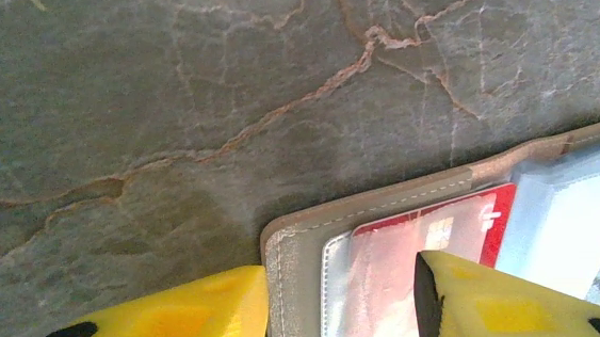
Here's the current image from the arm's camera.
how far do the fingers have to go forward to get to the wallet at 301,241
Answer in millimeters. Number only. 6
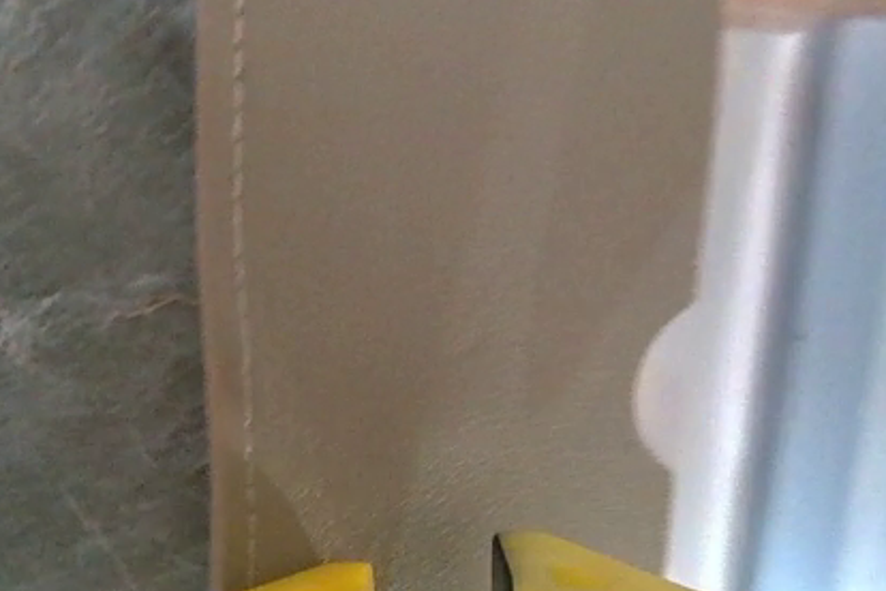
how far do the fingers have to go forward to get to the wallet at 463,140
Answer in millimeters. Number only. 23
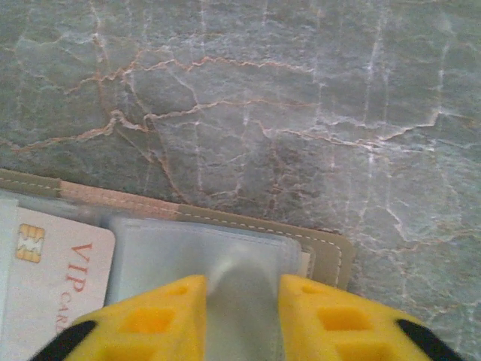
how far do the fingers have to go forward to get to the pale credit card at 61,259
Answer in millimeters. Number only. 8
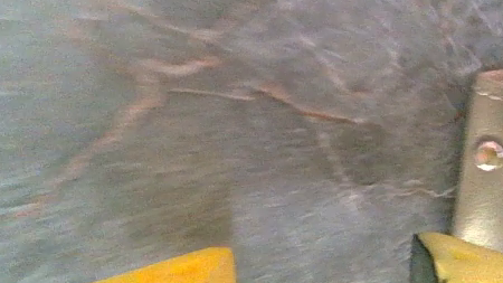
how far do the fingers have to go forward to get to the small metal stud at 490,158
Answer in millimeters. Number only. 13
